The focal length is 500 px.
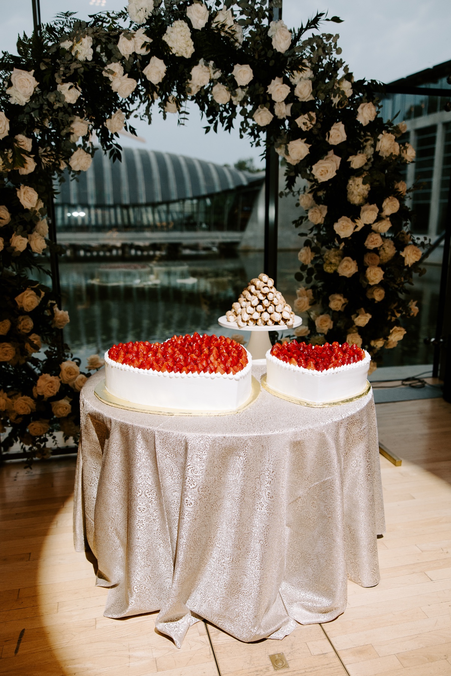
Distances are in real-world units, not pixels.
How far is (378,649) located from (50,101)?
9.25 ft

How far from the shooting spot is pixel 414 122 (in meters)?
4.11

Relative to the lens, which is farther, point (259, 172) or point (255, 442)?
point (259, 172)

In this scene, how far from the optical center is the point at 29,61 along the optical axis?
2533mm

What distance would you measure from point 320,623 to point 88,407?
1.22m

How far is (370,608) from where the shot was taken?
1.99 metres

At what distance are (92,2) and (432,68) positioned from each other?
2.53m

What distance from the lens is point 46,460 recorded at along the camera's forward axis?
333 centimetres

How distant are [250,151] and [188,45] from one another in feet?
3.73

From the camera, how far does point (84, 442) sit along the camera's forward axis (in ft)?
6.76

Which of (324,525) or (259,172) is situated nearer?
(324,525)

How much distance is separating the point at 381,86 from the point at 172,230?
1.76 meters

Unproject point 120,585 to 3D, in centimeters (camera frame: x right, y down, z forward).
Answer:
(-42, 99, 201)

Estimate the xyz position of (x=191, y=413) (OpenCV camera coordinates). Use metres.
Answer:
(-0.12, 0.27, 1.82)

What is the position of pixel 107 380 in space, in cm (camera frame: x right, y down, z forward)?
(-49, 18, 207)

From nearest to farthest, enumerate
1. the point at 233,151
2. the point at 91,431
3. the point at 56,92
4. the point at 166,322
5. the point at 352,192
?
the point at 91,431
the point at 56,92
the point at 352,192
the point at 233,151
the point at 166,322

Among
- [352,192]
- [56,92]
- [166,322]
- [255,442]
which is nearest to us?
[255,442]

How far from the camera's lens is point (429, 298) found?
5.02 metres

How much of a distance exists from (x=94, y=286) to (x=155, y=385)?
2351mm

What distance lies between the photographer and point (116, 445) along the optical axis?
185cm

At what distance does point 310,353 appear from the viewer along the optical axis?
2068 millimetres

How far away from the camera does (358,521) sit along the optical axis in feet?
6.61

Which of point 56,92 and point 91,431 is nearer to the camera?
point 91,431
